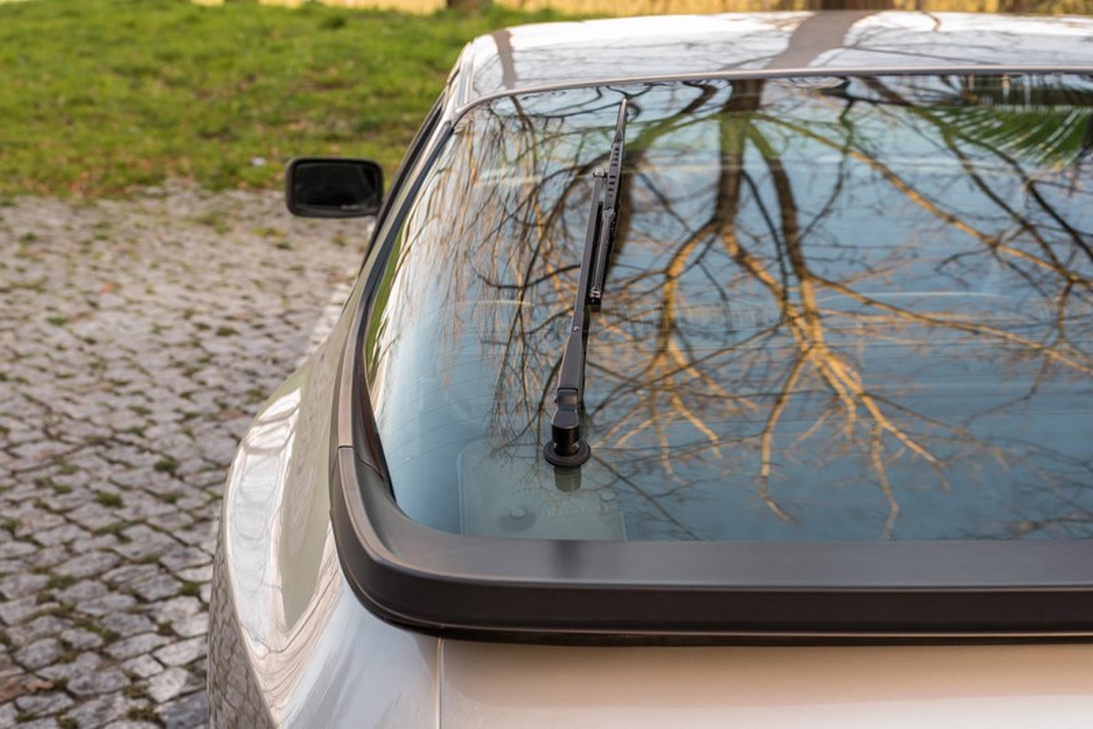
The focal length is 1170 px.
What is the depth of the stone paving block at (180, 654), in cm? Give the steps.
Edge pixels: (158, 659), (207, 645)
Actual span ≈ 16.0 cm
Span in pixels = √((207 − 158)² + (659 − 645)²) = 51 px
Depth = focal length × actual span / span in pixels = 1170 × 16.0 / 51 = 367.1 cm
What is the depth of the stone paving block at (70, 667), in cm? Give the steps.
Edge pixels: (42, 677), (100, 655)
Actual span ≈ 18.9 cm
Span in pixels = √((100 − 42)² + (677 − 655)²) = 62 px
Depth = focal length × actual span / span in pixels = 1170 × 18.9 / 62 = 356.7 cm
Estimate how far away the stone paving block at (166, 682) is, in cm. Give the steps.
Edge pixels: (149, 694), (188, 673)
Actual span ≈ 13.2 cm
Span in pixels = √((188 − 149)² + (694 − 673)²) = 44 px
Depth = focal length × actual span / span in pixels = 1170 × 13.2 / 44 = 351.0 cm
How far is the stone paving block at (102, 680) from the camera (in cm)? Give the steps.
Edge pixels: (69, 679), (129, 683)
Actual span ≈ 17.7 cm
Span in pixels = √((129 − 69)² + (683 − 679)²) = 60 px
Depth = focal length × actual span / span in pixels = 1170 × 17.7 / 60 = 345.1 cm
